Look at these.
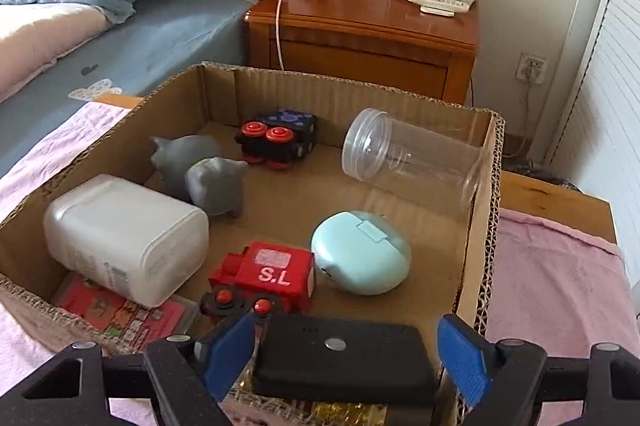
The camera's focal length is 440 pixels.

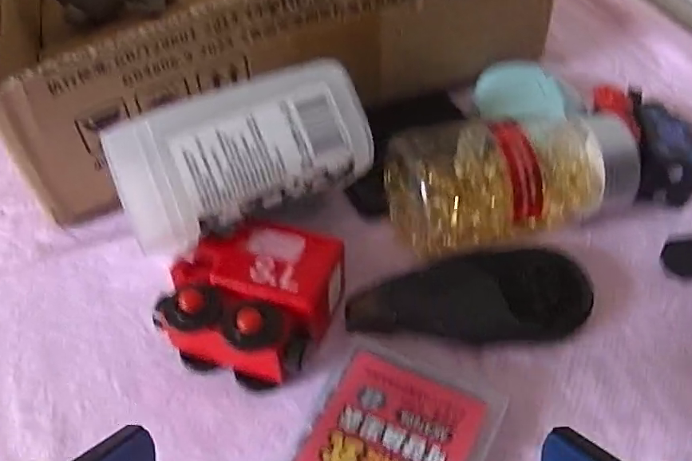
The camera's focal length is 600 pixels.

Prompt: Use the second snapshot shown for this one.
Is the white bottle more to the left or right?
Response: Left.

